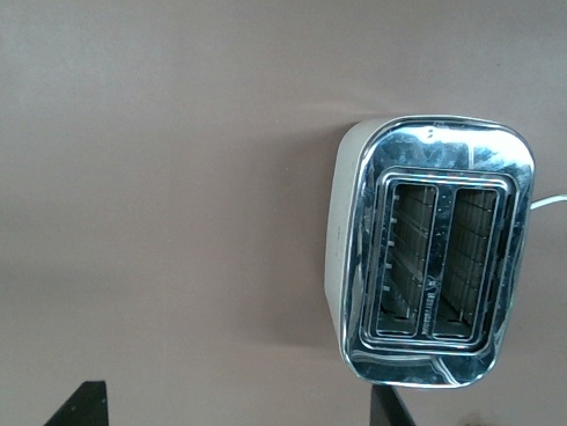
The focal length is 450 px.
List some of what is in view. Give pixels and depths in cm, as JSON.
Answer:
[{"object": "toaster", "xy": [435, 258], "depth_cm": 39.4}]

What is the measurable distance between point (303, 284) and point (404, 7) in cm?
35.4

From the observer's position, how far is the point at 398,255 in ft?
1.448

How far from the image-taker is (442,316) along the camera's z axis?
43.1 centimetres

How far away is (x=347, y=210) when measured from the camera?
0.413 m

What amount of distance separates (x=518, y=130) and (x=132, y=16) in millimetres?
480

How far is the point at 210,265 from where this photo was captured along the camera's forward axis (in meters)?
0.580

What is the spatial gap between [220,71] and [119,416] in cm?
49.3

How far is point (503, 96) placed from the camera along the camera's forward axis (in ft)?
1.788

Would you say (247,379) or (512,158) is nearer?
(512,158)

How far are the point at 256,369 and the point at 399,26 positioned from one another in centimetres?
47.3

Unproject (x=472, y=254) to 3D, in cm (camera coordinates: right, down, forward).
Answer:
(17.6, 3.9, 42.0)

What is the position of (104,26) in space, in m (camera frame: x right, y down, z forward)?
(-0.209, -0.218, 0.524)

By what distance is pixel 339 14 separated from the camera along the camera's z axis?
525 millimetres

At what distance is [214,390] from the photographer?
615 mm

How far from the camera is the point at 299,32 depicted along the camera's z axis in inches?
20.79

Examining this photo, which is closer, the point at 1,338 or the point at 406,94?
the point at 406,94

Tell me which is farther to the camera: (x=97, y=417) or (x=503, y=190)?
(x=503, y=190)
